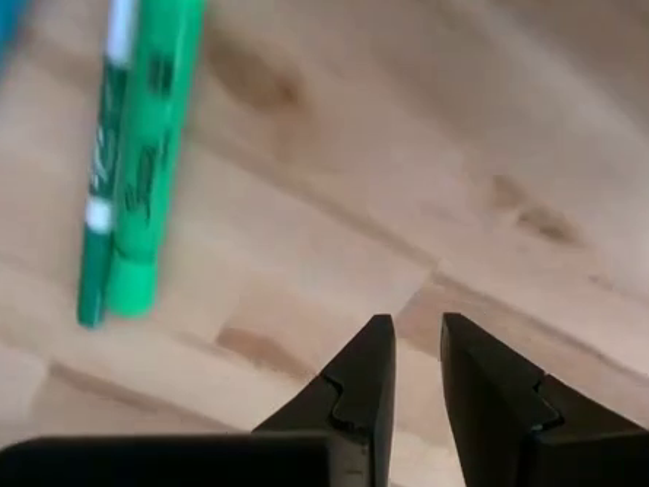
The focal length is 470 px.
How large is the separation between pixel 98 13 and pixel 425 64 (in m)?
0.108

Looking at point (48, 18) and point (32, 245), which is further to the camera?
point (32, 245)

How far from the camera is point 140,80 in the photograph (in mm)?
156

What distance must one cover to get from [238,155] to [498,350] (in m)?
0.129

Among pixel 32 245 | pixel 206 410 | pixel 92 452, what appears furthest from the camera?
pixel 206 410

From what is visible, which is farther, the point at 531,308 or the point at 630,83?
the point at 531,308

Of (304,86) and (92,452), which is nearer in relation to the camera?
(92,452)

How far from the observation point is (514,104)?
0.555 feet

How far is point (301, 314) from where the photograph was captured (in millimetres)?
217

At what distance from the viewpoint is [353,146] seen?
181mm

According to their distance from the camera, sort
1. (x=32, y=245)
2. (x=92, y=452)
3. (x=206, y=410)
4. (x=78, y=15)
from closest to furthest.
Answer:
1. (x=92, y=452)
2. (x=78, y=15)
3. (x=32, y=245)
4. (x=206, y=410)

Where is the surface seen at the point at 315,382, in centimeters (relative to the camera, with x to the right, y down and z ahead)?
(-0.1, 2.1, 7.3)

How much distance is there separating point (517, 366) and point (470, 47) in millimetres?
127

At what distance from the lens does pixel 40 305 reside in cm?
21.2

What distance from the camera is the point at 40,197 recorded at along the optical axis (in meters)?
0.189

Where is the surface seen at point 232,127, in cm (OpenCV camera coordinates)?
(-3.3, -4.2, 17.7)

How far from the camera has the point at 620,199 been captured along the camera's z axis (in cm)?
18.8

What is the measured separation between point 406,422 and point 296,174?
14.5 centimetres

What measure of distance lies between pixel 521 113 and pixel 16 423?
0.270m

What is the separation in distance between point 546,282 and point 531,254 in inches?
0.71

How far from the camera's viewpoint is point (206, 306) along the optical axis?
0.702ft

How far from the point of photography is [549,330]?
22.1 centimetres

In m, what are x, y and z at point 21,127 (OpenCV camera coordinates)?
(-0.105, -0.040, 0.176)
